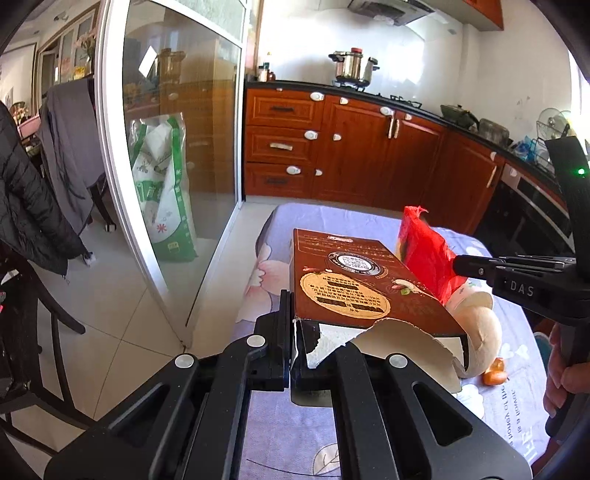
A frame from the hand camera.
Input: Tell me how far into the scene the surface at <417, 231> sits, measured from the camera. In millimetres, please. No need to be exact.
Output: about 222 millimetres
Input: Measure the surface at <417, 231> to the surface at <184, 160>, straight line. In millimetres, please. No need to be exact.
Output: about 642 millimetres
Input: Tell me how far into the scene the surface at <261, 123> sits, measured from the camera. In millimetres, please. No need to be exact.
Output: about 1129 millimetres
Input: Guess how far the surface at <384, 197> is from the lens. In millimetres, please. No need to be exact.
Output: about 1373 millimetres
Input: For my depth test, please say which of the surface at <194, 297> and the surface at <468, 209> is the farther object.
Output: the surface at <468, 209>
